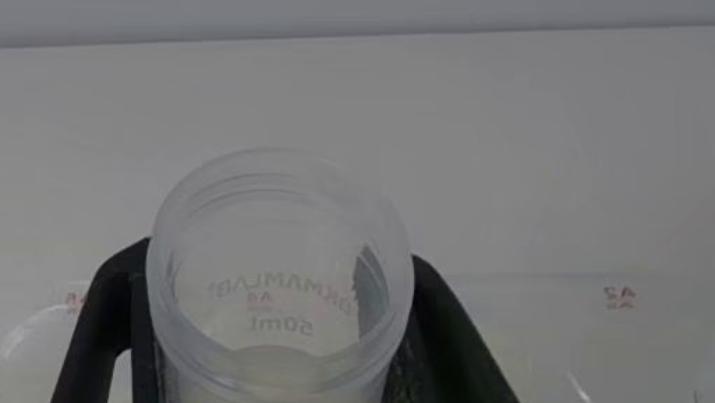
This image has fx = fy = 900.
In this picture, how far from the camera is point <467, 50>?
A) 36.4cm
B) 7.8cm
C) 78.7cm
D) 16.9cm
A
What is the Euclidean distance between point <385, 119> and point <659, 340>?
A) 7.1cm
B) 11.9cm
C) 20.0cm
B
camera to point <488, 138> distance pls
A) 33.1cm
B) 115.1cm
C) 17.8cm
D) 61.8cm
A
